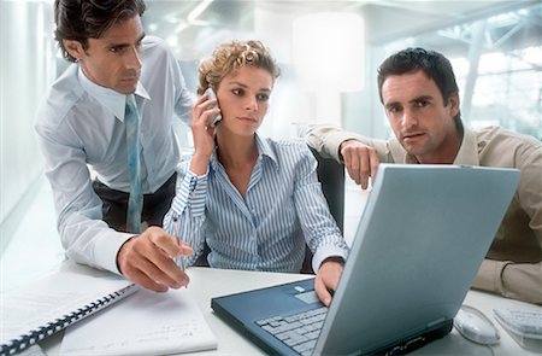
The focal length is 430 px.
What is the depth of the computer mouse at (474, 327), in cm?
64.9
